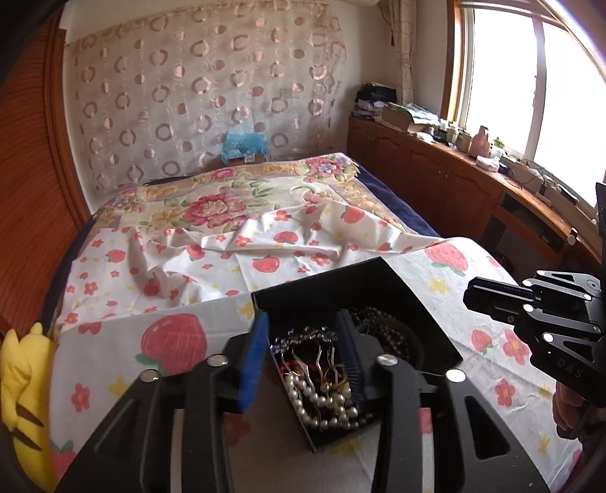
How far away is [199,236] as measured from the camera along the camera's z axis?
2.406ft

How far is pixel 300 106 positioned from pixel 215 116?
0.69m

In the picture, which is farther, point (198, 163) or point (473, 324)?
point (198, 163)

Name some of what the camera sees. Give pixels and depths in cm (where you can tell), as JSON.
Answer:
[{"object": "black open box", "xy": [364, 281], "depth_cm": 21.3}, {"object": "floral quilt", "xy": [212, 205], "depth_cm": 92.7}, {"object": "strawberry-print sheet", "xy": [182, 334], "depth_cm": 20.3}, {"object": "white pearl string", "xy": [322, 402]}, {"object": "wooden cabinet", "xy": [455, 182], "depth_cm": 110.3}, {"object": "yellow plush toy", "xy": [23, 387]}]

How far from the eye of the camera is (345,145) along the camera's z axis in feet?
6.62

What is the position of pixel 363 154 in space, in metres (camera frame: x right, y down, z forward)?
(0.531, -0.903, 1.854)

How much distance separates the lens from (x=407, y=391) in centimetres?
6.0

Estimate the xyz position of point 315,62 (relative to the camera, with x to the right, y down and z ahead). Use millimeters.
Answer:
(105, -1575, 1386)

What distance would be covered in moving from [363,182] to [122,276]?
1.12 metres

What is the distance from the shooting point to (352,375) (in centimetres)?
7.9

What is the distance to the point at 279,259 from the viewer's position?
0.68 meters

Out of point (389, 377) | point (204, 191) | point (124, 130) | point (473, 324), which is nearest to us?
point (389, 377)

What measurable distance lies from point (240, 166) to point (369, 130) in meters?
1.17

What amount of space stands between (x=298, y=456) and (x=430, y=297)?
222 mm

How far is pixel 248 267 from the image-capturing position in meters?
0.64

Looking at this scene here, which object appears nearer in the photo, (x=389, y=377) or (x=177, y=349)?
(x=389, y=377)

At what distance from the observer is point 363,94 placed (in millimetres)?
1638

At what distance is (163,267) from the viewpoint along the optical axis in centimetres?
55.7
